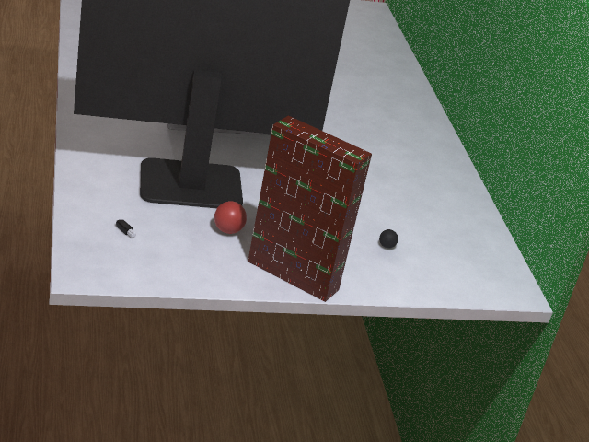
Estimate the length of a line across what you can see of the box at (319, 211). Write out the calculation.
Actual size ≈ 19.3 cm
Edge pixels: (260, 197), (355, 220)
Apparent size = √((355 - 260)² + (220 - 197)²) = 98 px
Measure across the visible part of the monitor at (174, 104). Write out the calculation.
Actual size ≈ 52.4 cm
Edge pixels: (75, 104), (328, 104)
Apparent size = 328 - 75 = 253 px
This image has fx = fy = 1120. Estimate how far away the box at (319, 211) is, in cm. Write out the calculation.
Distance = focal length · actual size / apparent size = 1120 · 19.3 / 98 = 220.6 cm
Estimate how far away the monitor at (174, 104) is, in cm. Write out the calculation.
Distance = focal length · actual size / apparent size = 1120 · 52.4 / 253 = 232.0 cm
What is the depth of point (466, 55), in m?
2.828
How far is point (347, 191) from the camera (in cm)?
204.1
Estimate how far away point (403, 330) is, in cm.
318.8
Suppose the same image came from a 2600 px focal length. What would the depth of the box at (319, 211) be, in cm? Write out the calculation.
Distance = focal length · actual size / apparent size = 2600 · 19.3 / 98 = 512.0 cm
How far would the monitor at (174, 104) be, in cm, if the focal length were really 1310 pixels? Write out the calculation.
Distance = focal length · actual size / apparent size = 1310 · 52.4 / 253 = 271.3 cm
